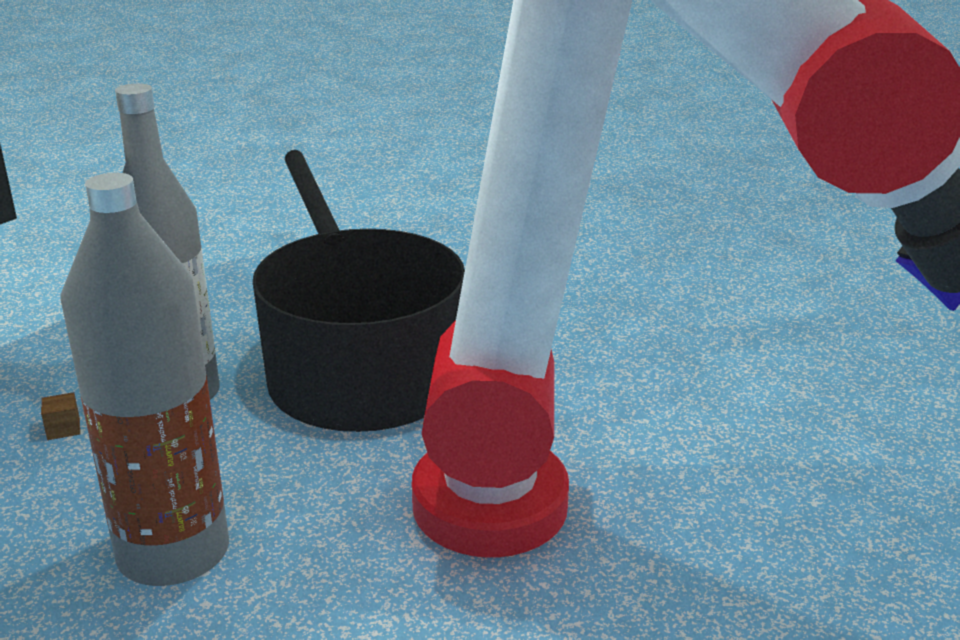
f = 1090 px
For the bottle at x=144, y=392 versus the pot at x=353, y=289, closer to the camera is the bottle.
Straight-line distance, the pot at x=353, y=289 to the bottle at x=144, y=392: 421 mm.
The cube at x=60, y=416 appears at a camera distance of 982 mm.
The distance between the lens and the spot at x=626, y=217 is 1427 mm.
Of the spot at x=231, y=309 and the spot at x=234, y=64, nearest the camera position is the spot at x=231, y=309.
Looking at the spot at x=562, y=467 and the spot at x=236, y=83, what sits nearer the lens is the spot at x=562, y=467.
